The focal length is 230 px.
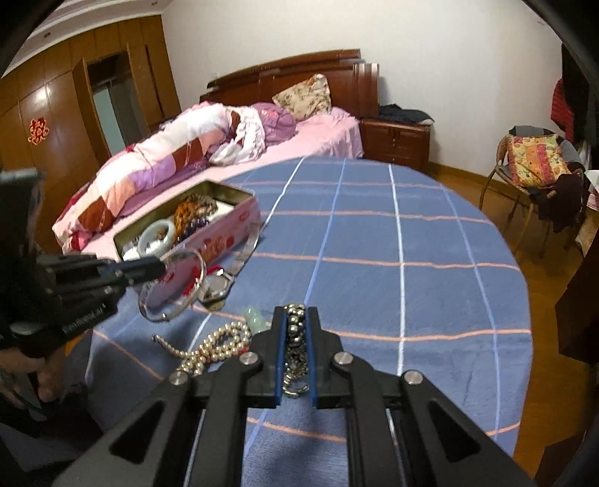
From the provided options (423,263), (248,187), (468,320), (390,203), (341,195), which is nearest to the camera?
(468,320)

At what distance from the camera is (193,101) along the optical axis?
2375 mm

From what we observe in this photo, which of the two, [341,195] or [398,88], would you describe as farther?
[398,88]

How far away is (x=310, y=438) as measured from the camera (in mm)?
119

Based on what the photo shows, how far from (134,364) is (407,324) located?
0.263 m

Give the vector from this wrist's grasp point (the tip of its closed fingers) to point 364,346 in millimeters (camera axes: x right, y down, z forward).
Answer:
(57, 36, 40)

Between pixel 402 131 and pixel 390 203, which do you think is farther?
pixel 402 131

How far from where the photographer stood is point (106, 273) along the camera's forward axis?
13.3cm

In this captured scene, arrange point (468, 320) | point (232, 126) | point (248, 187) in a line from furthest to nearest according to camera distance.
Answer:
point (232, 126) > point (248, 187) > point (468, 320)

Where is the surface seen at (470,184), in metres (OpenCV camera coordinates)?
(1.507, -0.610, 1.440)

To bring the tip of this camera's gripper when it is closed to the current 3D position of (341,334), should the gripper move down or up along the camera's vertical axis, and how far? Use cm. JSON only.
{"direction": "down", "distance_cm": 2.9}

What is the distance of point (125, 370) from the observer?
0.543 ft

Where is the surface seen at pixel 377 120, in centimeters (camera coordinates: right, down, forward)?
(62.8, -99.5, 139.4)

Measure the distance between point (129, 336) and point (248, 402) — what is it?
0.218 metres

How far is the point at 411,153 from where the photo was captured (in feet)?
4.434

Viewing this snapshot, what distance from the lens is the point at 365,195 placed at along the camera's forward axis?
0.333m

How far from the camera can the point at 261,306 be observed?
0.718 ft

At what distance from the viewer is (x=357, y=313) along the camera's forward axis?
19.5 cm

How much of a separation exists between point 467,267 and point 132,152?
127.5cm

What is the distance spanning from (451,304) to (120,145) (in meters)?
4.028

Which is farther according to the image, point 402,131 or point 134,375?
point 402,131

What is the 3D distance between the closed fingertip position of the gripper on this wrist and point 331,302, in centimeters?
8.8

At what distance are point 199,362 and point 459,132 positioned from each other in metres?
2.161

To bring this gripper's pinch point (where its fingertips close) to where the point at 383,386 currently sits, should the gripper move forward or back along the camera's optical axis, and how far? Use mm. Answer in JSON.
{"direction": "back", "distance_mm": 64}

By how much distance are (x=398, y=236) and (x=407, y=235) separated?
0.013 meters

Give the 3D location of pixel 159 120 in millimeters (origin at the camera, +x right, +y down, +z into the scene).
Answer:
(-1757, -1814, 2294)

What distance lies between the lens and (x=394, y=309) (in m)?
0.189
